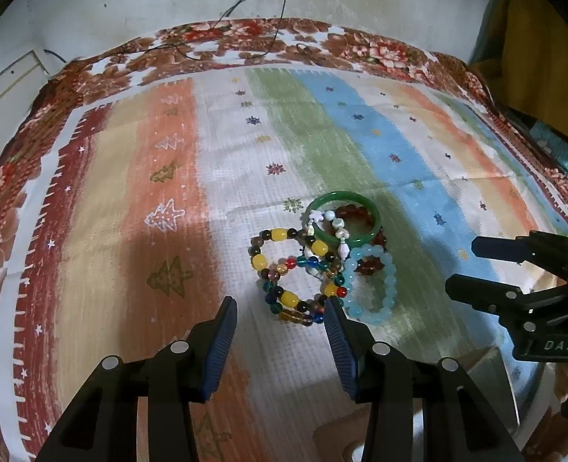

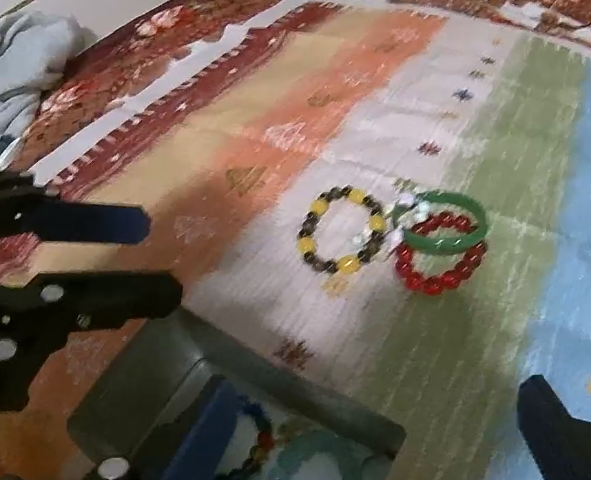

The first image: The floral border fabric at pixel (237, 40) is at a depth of 58 centimetres.
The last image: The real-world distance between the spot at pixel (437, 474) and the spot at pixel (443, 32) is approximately 59 centimetres.
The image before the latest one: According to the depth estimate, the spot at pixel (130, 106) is 36 centimetres from the camera.
